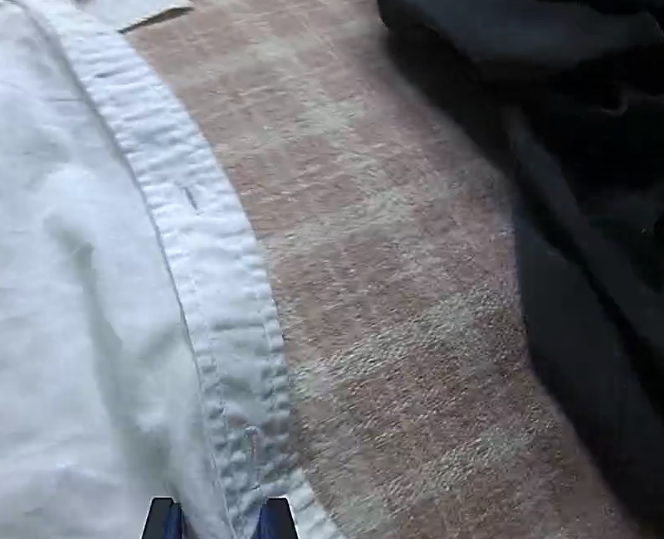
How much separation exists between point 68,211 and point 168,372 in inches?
2.49

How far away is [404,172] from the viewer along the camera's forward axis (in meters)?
0.177

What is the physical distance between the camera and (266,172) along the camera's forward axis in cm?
17.0

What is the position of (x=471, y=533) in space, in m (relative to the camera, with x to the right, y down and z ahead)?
(0.045, 0.074, 0.132)

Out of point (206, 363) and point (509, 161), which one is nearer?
point (206, 363)

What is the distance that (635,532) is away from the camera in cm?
13.9

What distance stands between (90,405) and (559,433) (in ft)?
0.464

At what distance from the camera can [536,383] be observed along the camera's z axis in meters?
0.153

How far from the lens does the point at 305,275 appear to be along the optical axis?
15.6 cm

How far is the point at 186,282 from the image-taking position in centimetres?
12.6

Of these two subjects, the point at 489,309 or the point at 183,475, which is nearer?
the point at 183,475

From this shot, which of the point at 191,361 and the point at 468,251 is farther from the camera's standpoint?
the point at 468,251

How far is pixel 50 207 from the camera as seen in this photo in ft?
0.458

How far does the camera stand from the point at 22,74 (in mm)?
161

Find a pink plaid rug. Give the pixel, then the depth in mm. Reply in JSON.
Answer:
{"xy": [395, 314], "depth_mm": 155}

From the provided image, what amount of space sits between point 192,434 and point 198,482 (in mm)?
11

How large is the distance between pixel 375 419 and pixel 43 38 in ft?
0.625

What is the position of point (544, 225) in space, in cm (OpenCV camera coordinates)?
(7.4, -1.8, 16.6)
